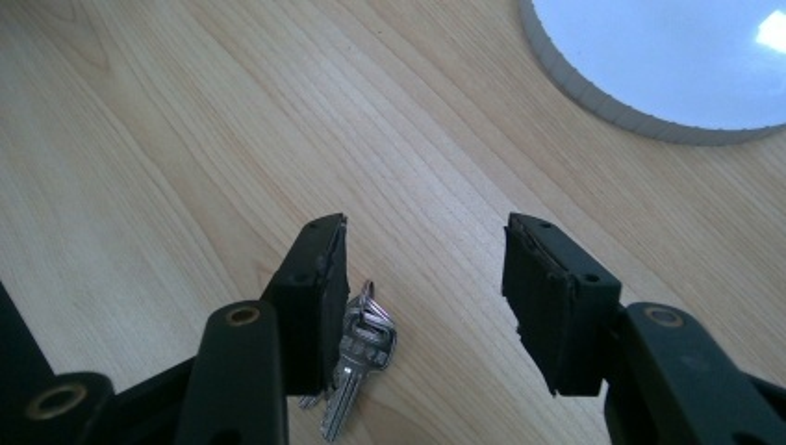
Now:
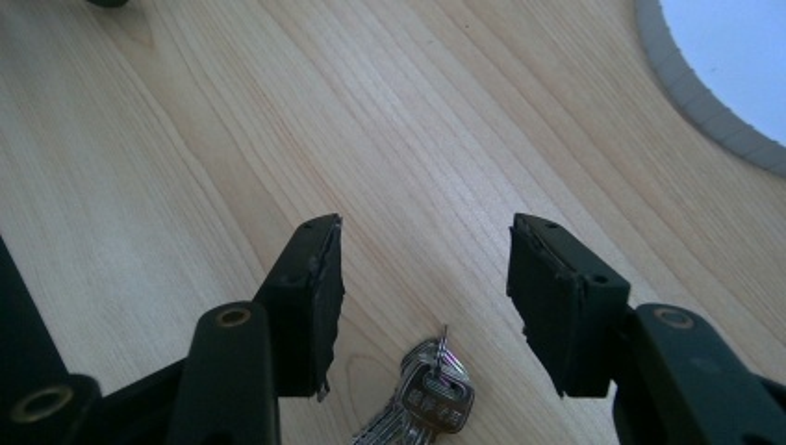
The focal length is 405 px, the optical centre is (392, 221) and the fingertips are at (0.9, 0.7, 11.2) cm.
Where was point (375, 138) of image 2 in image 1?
[306, 131]
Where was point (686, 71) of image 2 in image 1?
[557, 55]
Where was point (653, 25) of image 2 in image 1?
[530, 20]
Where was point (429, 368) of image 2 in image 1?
[356, 316]
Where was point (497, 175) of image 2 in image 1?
[410, 153]
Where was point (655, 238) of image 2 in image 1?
[546, 194]
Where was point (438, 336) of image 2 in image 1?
[362, 288]
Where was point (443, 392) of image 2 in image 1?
[371, 336]
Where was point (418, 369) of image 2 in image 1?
[349, 321]
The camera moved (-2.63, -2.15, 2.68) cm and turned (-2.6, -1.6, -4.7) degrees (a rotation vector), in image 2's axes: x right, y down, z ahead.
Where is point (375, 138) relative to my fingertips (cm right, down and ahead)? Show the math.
In image 1: (306, 131)
Lens distortion: small
Without the rotation = (306, 131) rotated by (2.6, 1.6, 4.7) degrees = (325, 106)
Parallax in x = 325 - 375 = -50 px
Pixels from centre = 325 - 392 = -67 px
Depth = (focal length * move right - pixels from centre * move ahead) / parallax = (405 * (-2.63) - (-67) * 2.68) / (-50) = (-1065.15 - (-179.56)) / (-50) = -885.59 / (-50) = 17.7 cm
Right of the camera = (x - centre x) * depth / focal length = (375 - 392) * 17.7 / 405 = -0.7 cm
Down from the camera = (y - centre y) * depth / focal length = (138 - 221) * 17.7 / 405 = -3.6 cm
Offset = (right, down, depth) - fingertips = (-0.7, -3.6, 17.7) - (0.9, 0.7, 11.2) = (-1.6, -4.3, 6.5) cm
Between the fingers? no
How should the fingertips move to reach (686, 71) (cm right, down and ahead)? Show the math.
In image 1: (557, 55)
Lens distortion: small
Without the rotation = (557, 55) rotated by (2.6, 1.6, 4.7) degrees = (588, 46)
Parallax in x = 588 - 686 = -98 px
Pixels from centre = 588 - 392 = 196 px
Depth = (focal length * move right - pixels from centre * move ahead) / parallax = (405 * (-2.63) - 196 * 2.68) / (-98) = (-1065.15 - 525.28) / (-98) = -1590.43 / (-98) = 16.2 cm
Right of the camera: about 11.9 cm
Down from the camera: about -6.1 cm
Offset = (right, down, depth) - fingertips = (11.9, -6.1, 16.2) - (0.9, 0.7, 11.2) = (11.0, -6.8, 5.0) cm
Between the fingers? no
